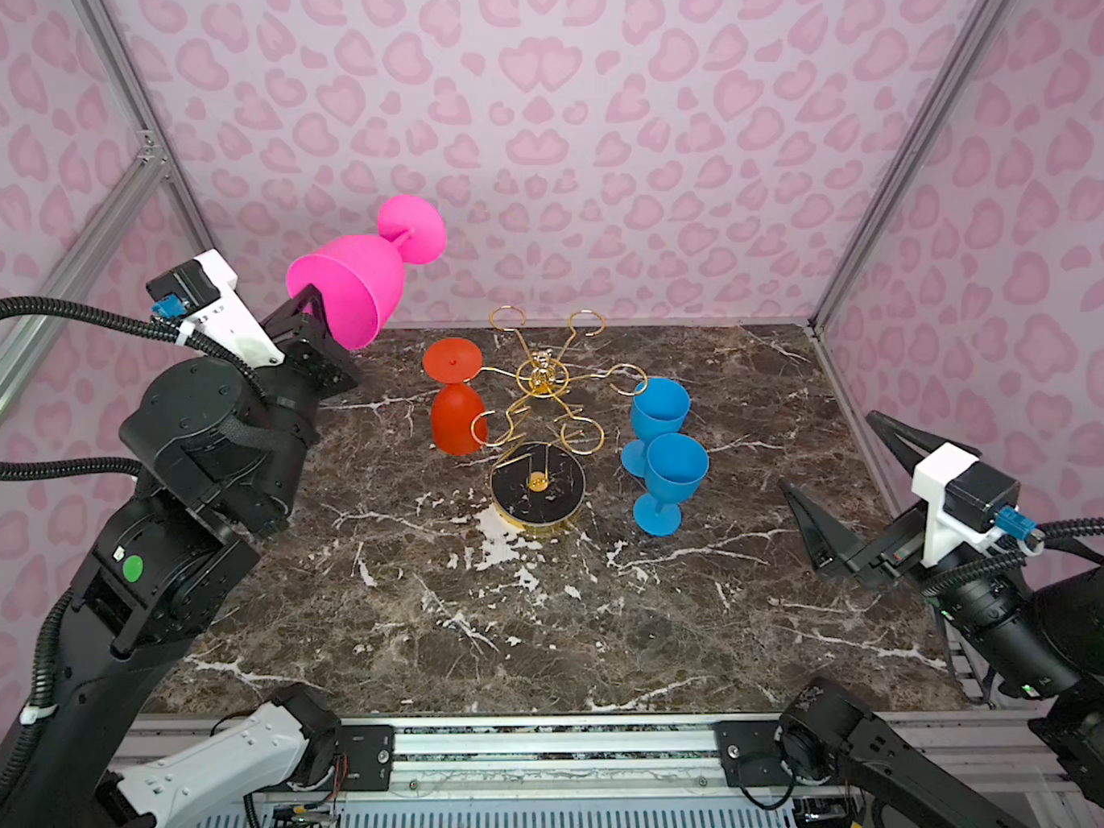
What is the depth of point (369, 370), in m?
1.16
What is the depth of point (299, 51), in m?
0.87
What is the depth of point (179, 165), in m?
0.98
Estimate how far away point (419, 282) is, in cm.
118.8
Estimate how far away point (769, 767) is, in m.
0.73
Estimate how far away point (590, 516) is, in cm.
96.0
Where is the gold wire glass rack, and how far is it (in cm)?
(539, 474), 97.6 cm
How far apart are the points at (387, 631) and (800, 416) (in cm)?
79.2
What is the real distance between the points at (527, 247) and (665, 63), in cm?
37.8
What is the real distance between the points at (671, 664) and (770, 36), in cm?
89.2
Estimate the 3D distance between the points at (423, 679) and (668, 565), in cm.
38.9
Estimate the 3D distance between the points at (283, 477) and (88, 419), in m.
0.60
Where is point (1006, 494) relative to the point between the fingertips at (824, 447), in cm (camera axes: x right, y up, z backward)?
3.4, -1.1, 14.2
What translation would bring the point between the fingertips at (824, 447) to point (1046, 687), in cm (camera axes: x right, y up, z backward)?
8.7, -14.4, 10.9
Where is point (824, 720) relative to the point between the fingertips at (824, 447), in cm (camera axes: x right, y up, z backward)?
8.0, -31.3, -14.7
